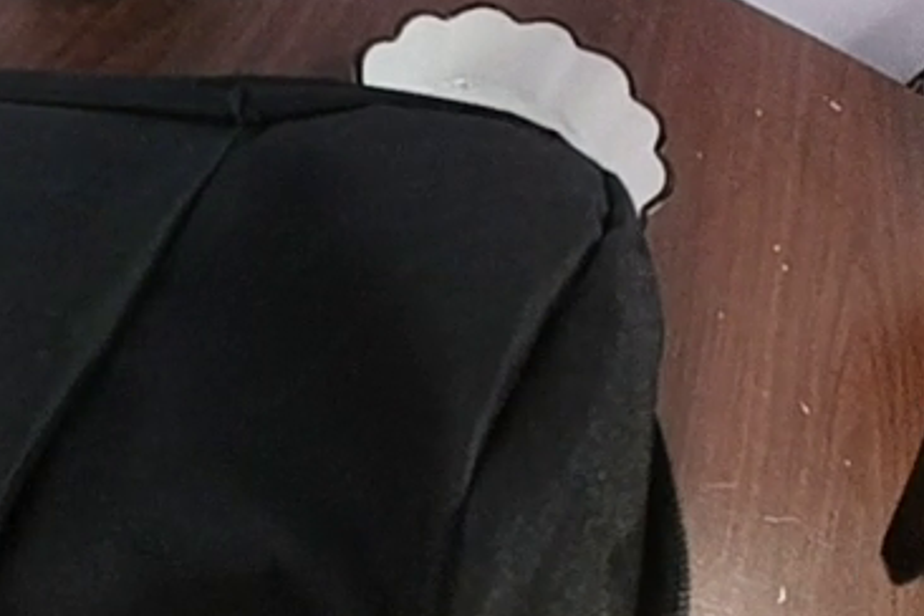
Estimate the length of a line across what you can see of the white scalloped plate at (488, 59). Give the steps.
True span ≈ 12.6 cm
Opposite edges: (401, 27), (661, 146)
Apparent span = √((661 - 401)² + (146 - 27)²) = 286 px
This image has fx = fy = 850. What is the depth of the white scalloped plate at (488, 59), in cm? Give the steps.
Distance = focal length × true span / apparent span = 850 × 12.6 / 286 = 37.4 cm
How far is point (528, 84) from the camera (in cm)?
37.9
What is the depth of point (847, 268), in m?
0.404
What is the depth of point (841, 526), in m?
0.325
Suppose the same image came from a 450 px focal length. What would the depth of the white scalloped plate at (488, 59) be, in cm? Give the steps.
Distance = focal length × true span / apparent span = 450 × 12.6 / 286 = 19.8 cm
